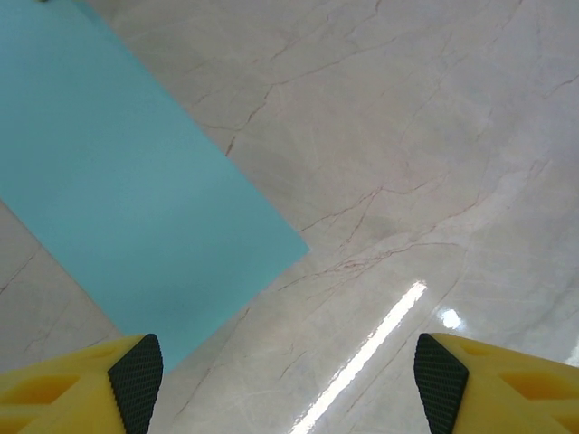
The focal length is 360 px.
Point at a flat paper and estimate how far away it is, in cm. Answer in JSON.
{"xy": [137, 181], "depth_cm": 18.0}
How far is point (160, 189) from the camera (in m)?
0.182
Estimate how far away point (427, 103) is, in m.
0.222
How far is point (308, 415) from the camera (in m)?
0.176
